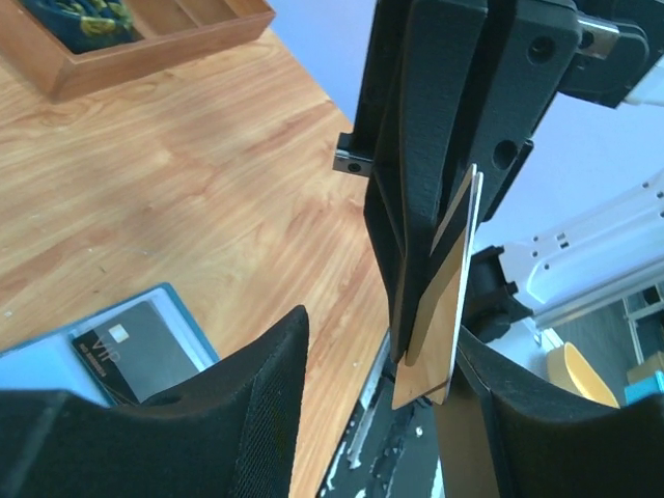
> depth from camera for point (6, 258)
0.305 m.
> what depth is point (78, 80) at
0.381 m.
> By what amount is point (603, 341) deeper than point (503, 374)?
3.727 m.
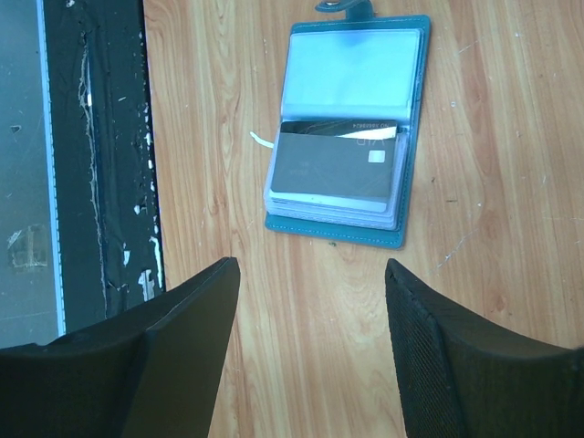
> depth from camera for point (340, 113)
0.274 m.
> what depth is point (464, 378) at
0.062 m.
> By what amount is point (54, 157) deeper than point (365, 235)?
0.137 m.
